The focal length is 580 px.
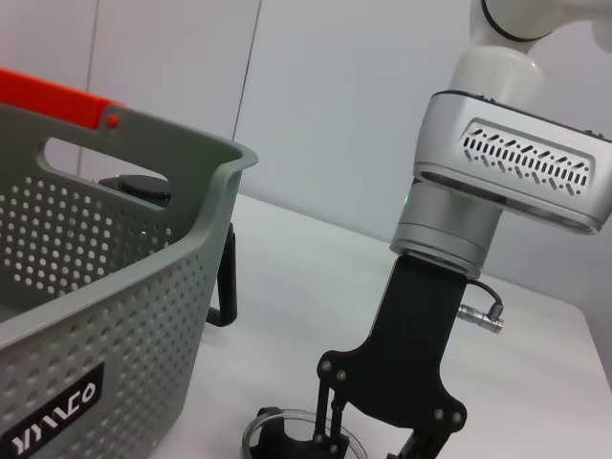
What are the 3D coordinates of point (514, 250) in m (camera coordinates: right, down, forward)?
(0.316, 0.024, 0.862)

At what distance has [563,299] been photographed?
0.86 meters

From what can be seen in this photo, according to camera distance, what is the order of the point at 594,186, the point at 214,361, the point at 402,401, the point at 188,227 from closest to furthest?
the point at 594,186, the point at 402,401, the point at 188,227, the point at 214,361

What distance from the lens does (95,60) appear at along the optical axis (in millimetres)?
588

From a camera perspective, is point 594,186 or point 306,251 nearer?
point 594,186

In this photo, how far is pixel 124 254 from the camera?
1.416 ft

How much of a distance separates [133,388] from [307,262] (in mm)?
457

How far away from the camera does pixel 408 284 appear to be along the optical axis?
320 millimetres

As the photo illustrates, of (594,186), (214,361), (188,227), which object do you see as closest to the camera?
(594,186)

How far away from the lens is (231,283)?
1.612 ft

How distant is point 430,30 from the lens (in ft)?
2.69

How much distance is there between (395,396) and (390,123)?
0.61m

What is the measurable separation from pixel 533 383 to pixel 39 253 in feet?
1.55

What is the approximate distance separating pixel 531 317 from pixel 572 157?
0.52 metres

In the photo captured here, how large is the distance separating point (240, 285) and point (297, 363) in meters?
0.15

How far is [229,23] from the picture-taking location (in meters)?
0.84

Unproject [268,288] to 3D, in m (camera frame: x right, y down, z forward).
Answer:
(-0.035, 0.061, 0.645)

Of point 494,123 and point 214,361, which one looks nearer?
point 494,123

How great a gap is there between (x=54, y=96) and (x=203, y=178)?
13.1 centimetres

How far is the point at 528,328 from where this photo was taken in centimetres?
72.0

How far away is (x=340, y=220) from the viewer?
0.93m

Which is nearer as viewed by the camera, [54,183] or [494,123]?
[494,123]

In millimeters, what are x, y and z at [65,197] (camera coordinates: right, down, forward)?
(-174, -27, 436)
